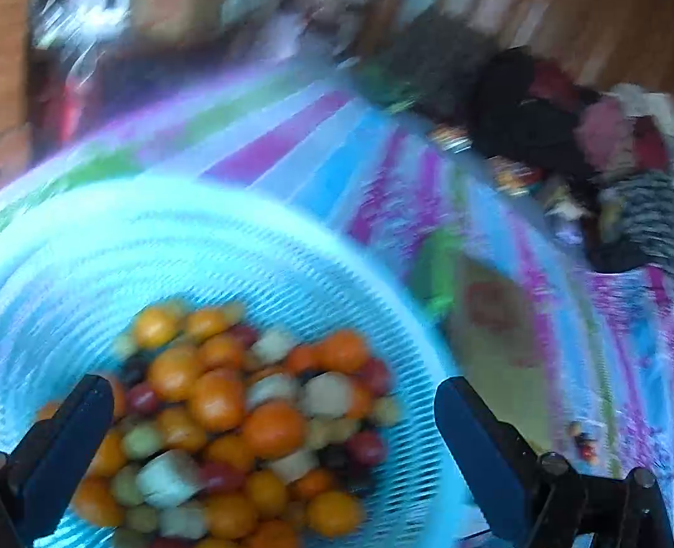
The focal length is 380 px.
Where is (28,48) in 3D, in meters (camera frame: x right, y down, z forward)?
(-0.796, -0.633, 0.641)

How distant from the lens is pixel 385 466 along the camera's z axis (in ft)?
0.853

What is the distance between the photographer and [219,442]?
0.746 ft

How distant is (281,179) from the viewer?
1.801ft

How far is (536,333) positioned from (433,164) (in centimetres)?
64.2

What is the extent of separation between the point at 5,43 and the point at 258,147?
0.726m

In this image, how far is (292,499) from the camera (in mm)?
236

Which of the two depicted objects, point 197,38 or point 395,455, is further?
point 197,38

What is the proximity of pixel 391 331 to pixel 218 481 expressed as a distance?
17.9 cm

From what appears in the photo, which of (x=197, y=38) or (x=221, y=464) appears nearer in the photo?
(x=221, y=464)

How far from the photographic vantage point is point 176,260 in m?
0.299

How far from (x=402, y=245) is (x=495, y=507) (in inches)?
21.00

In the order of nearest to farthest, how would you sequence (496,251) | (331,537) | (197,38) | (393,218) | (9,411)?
(9,411), (331,537), (393,218), (496,251), (197,38)

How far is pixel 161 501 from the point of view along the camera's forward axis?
0.174 meters

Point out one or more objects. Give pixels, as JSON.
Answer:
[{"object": "light blue mesh basket", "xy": [38, 280]}]

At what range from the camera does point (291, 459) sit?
9.53 inches

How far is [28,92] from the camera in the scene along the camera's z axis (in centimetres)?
73.5

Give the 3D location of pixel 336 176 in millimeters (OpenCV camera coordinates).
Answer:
(1, -164, 636)
